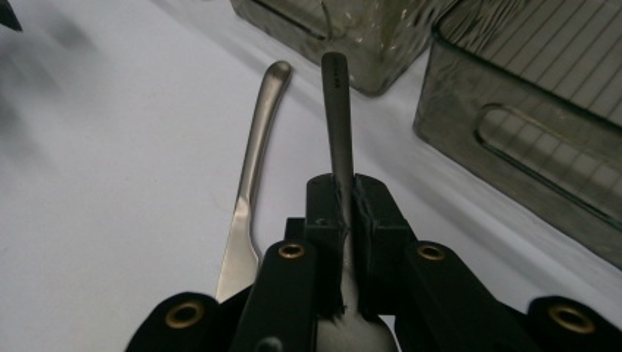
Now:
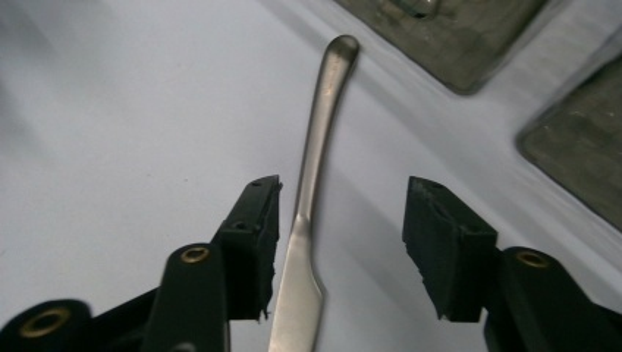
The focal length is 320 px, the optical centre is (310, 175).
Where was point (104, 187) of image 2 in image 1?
[91, 188]
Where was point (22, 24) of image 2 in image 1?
[38, 73]
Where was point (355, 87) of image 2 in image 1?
[289, 98]
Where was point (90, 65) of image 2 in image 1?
[86, 98]
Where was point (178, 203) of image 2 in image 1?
[147, 196]
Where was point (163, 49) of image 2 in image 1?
[143, 82]
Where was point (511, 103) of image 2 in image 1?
[409, 99]
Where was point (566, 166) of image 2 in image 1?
[444, 139]
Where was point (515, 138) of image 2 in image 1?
[413, 125]
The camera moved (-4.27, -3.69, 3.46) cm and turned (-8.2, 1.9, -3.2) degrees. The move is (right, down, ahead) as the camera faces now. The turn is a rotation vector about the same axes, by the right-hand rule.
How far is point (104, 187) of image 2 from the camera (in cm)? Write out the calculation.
Match in image 1: (91, 188)
Lens distortion: small
Corrected for the turn = (91, 188) rotated by (8.2, -1.9, 3.2) degrees = (74, 129)
Parallax in y = 129 − 187 = -58 px
Pixels from centre = 129 − 175 = -46 px
Depth = (focal length × move down − pixels from centre × move ahead) / parallax = (320 × (-3.69) − (-46) × 3.46) / (-58) = (-1180.8 − (-159.16)) / (-58) = -1021.64 / (-58) = 17.6 cm
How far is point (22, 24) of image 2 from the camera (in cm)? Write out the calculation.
Match in image 1: (38, 73)
Lens distortion: small
Corrected for the turn = (38, 73) rotated by (8.2, -1.9, 3.2) degrees = (9, -2)
Parallax in y = -2 − 24 = -26 px
Pixels from centre = -2 − 175 = -177 px
Depth = (focal length × move down − pixels from centre × move ahead) / parallax = (320 × (-3.69) − (-177) × 3.46) / (-26) = (-1180.8 − (-612.42)) / (-26) = -568.38 / (-26) = 21.9 cm
